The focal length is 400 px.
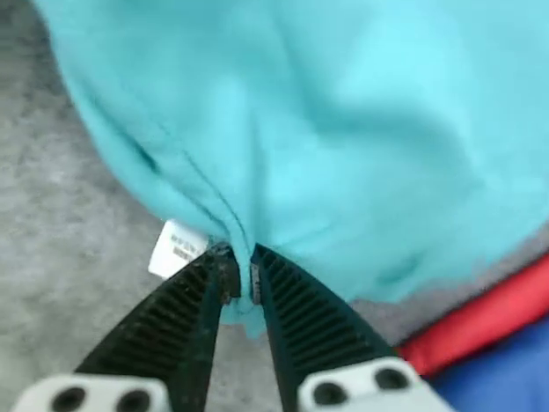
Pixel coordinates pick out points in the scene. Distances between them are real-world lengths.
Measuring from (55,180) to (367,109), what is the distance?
0.098 m

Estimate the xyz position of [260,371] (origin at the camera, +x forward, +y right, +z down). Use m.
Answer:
(0.166, -0.006, 0.068)

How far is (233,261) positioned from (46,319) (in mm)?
70

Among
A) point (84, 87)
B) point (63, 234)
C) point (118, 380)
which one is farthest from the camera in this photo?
point (63, 234)

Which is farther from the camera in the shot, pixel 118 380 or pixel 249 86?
pixel 249 86

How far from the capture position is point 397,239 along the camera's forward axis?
0.142 meters

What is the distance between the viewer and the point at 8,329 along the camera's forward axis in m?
0.134

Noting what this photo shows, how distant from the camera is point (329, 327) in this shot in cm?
9.5

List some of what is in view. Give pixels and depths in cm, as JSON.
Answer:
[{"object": "white label", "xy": [176, 250], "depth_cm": 13.7}]

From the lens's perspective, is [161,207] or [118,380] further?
[161,207]

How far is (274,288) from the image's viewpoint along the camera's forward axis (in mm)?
111

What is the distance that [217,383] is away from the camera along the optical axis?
16.3 centimetres

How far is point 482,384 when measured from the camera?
15.1 centimetres

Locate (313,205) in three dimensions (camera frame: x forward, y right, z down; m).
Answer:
(0.133, 0.013, 0.000)

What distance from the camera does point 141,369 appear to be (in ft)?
0.268

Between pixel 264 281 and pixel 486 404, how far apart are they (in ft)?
0.335

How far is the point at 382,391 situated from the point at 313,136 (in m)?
0.077

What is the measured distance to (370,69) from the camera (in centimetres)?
11.9
